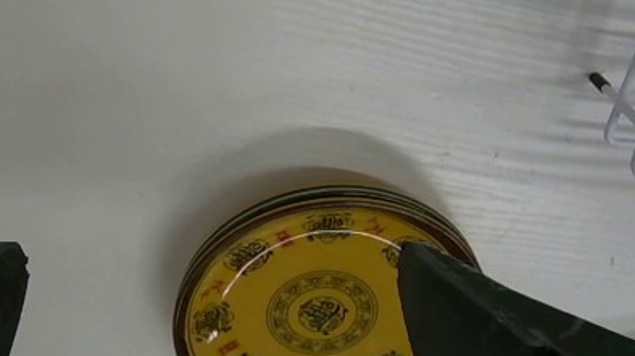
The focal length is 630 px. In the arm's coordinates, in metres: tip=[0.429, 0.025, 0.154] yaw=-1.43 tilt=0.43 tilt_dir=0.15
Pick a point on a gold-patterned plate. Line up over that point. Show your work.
Gold-patterned plate: pixel (289, 329)
Spot straight below the gripper: (219, 83)
Error right in the image ≈ 0.034 m
Error up in the image ≈ -0.125 m
Image right, in the arm's axes = (cos(yaw), sin(yaw)) = (cos(-1.43), sin(-1.43)) = (0.140, -0.990)
Image up, in the arm's axes = (-sin(yaw), cos(yaw)) = (0.990, 0.140)
Move = error right * image right + error up * image up = 0.034 * (0.140, -0.990) + (-0.125) * (0.990, 0.140) = (-0.119, -0.051) m
New position = tip + move = (0.429, 0.025) + (-0.119, -0.051) = (0.310, -0.026) m
Distance to move = sqrt((-0.119)^2 + (-0.051)^2) = 0.129 m
Already lined up (within 0.02 m)? 0.129 >= 0.02, so no
